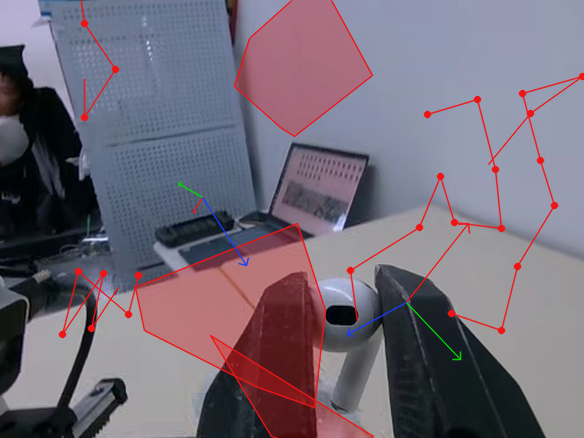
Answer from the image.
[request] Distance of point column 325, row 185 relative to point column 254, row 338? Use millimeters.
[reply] Approx. 955 mm.
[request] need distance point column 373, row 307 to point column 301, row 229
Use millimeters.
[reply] Approx. 979 mm.
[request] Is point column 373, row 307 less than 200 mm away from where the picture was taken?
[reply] Yes.
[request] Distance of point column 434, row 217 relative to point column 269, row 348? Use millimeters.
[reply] Approx. 752 mm.
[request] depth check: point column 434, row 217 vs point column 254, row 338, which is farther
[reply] Point column 434, row 217.
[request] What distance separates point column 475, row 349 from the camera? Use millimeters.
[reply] Approx. 69 mm.
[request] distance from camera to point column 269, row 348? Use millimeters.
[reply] Approx. 69 mm.
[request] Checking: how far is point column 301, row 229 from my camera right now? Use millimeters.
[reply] Approx. 1074 mm.
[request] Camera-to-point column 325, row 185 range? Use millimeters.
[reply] Approx. 1021 mm.
